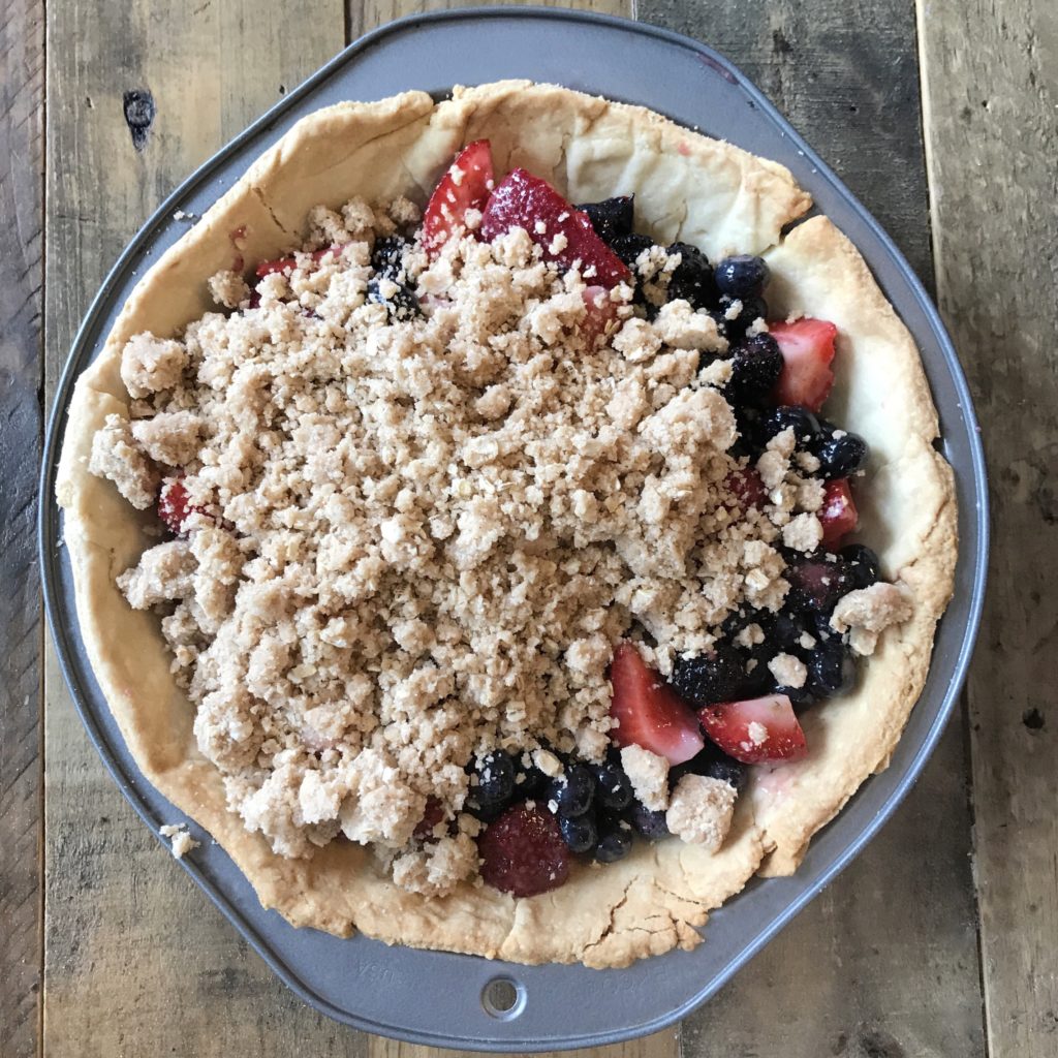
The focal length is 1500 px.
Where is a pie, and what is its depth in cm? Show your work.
Pixel: (508, 526)
Opposite edges: (107, 348), (914, 697)
Apparent span = √((914 - 107)² + (697 - 348)²) = 879 px
Real span ≈ 23.2 cm
Distance = focal length × real span / apparent span = 1500 × 23.2 / 879 = 39.6 cm
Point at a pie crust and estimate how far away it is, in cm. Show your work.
Pixel: (666, 208)
Opposite edges: (527, 957), (546, 87)
Apparent span = √((546 - 527)² + (957 - 87)²) = 870 px
Real span ≈ 23.3 cm
Distance = focal length × real span / apparent span = 1500 × 23.3 / 870 = 40.2 cm
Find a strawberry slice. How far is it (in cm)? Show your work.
Pixel: (552, 226)
Opposite edges: (495, 189), (626, 277)
Apparent span = √((626 - 495)² + (277 - 189)²) = 158 px
Real span ≈ 4.2 cm
Distance = focal length × real span / apparent span = 1500 × 4.2 / 158 = 39.9 cm
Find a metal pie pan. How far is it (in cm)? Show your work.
Pixel: (744, 919)
Opposite edges: (515, 1045), (566, 14)
Apparent span = √((566 - 515)² + (1045 - 14)²) = 1032 px
Real span ≈ 27.5 cm
Distance = focal length × real span / apparent span = 1500 × 27.5 / 1032 = 40.0 cm
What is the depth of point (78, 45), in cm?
45.5
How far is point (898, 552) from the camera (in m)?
0.404
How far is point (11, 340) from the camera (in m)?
0.457
